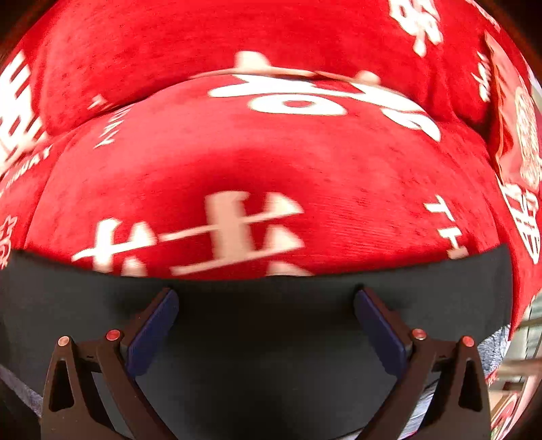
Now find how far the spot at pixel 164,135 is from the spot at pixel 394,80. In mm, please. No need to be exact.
389 millimetres
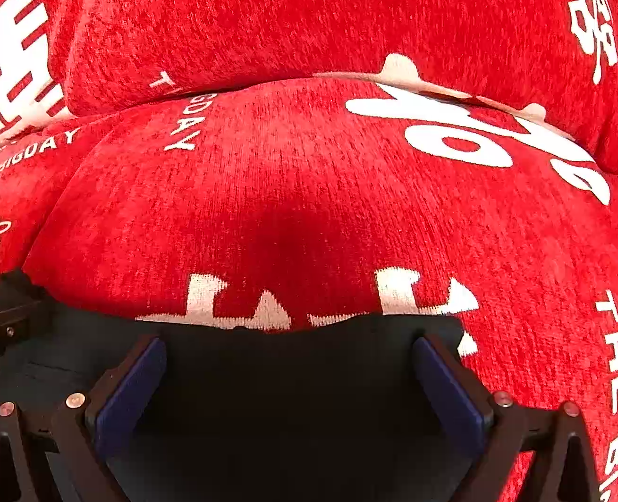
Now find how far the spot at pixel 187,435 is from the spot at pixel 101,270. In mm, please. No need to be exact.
128 millimetres
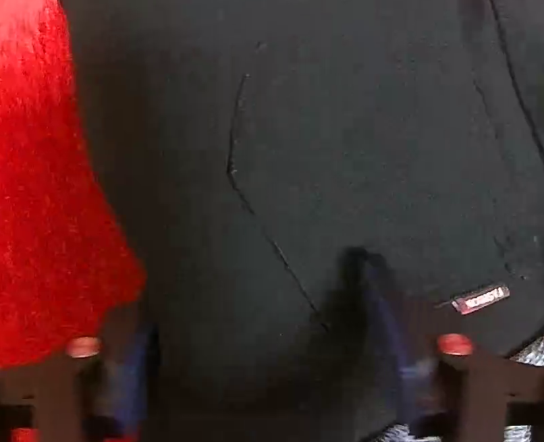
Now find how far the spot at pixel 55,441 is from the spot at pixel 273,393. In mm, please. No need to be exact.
68 millimetres
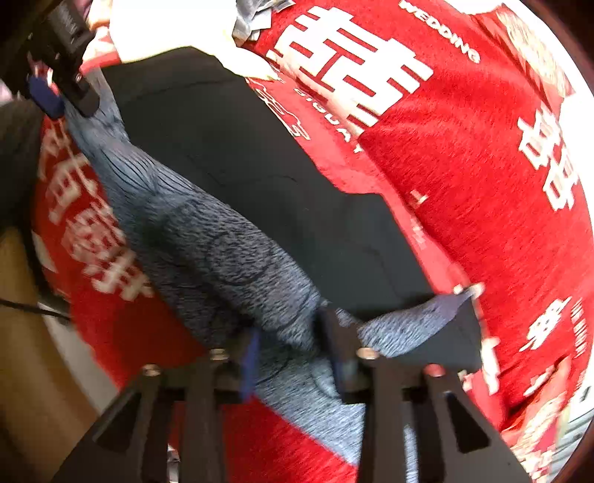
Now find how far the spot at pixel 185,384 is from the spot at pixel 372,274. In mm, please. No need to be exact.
153 millimetres
